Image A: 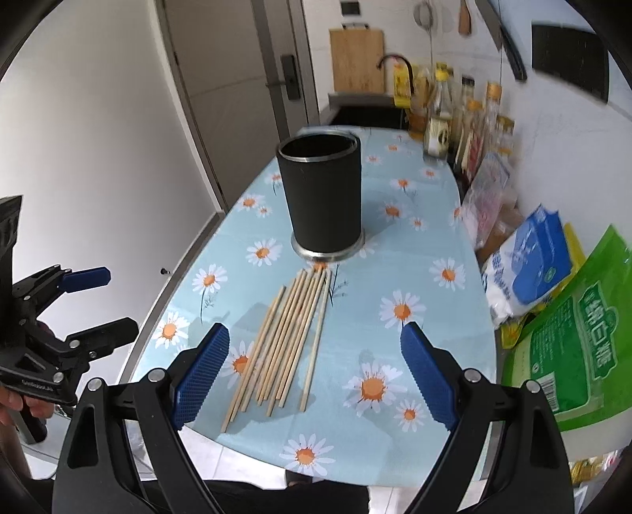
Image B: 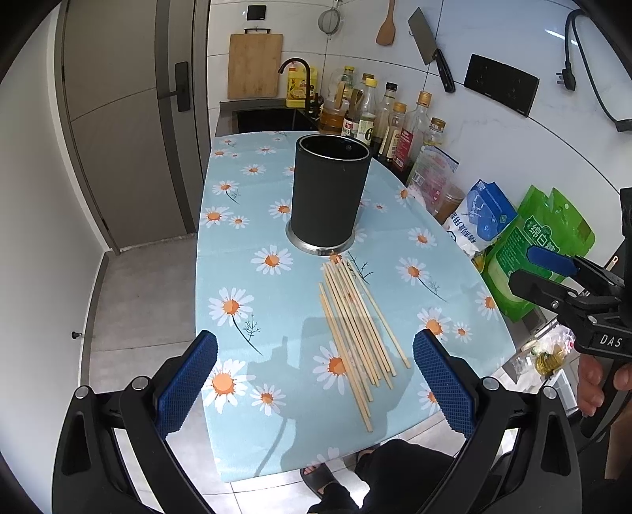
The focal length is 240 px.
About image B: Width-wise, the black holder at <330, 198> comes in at 10 centimeters.
